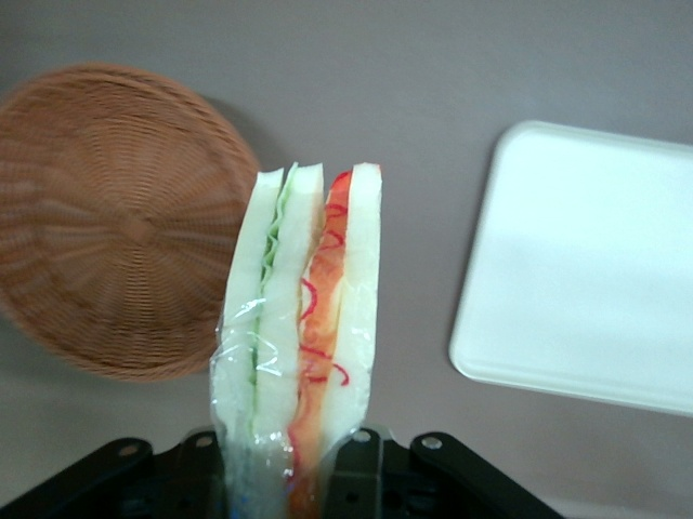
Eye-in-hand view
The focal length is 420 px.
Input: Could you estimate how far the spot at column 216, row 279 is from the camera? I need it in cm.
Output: 43.0
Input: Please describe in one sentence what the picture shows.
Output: A black gripper holds a sandwich in clear wrapping above a grey surface, with a round brown woven basket on the left and a white rectangular tray on the right.
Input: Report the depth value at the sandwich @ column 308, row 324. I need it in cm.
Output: 11.5
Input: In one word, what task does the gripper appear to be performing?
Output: Grasping
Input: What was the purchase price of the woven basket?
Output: The price of the basket cannot be determined from the photo.
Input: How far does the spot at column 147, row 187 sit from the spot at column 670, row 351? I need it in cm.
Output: 56.1
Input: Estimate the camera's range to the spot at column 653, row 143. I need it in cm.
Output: 39.1
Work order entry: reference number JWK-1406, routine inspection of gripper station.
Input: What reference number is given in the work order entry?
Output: The reference number given is JWK-1406.
